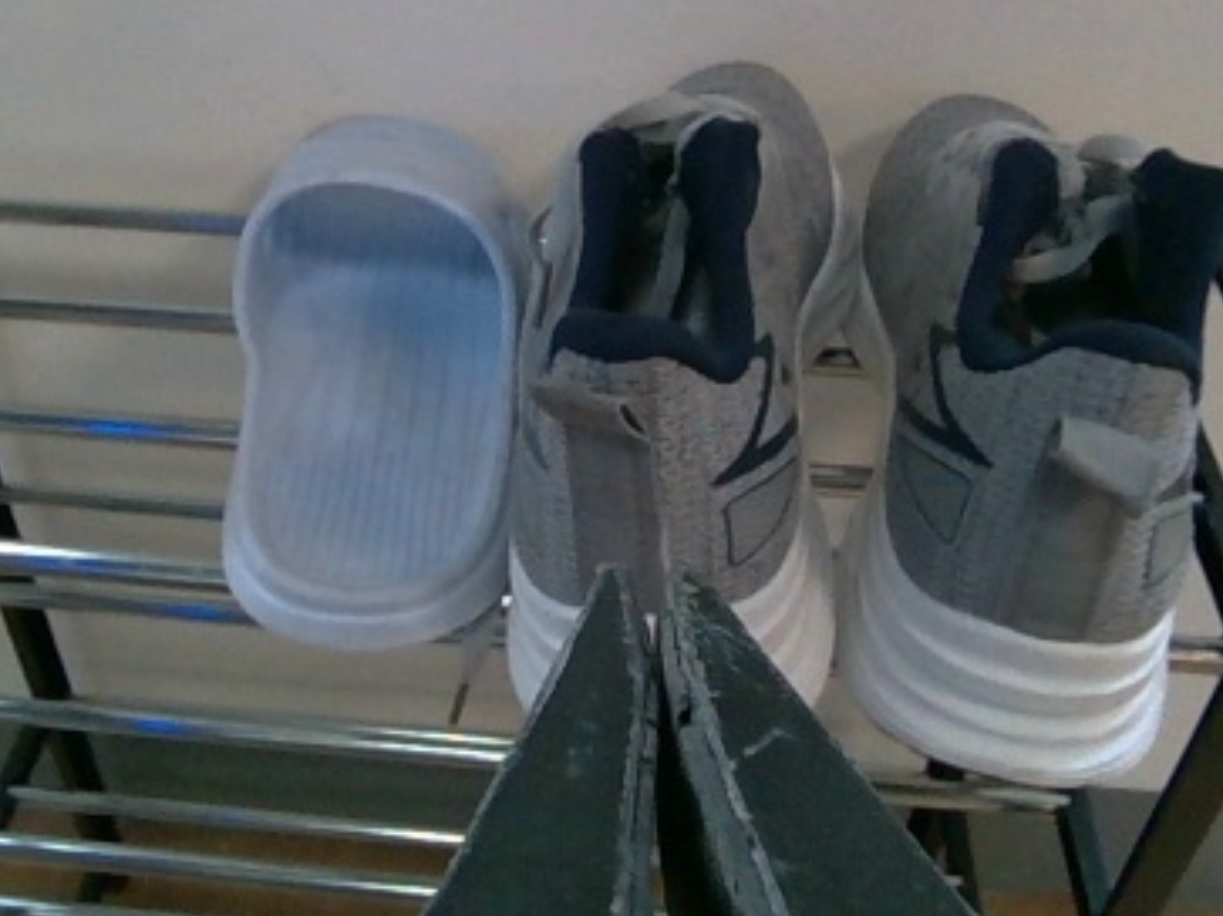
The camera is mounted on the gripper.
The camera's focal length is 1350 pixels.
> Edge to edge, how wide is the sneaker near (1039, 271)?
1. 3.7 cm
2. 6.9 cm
2.
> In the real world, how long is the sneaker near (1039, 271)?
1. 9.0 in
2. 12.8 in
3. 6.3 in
3.
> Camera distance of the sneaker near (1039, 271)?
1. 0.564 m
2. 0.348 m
2.
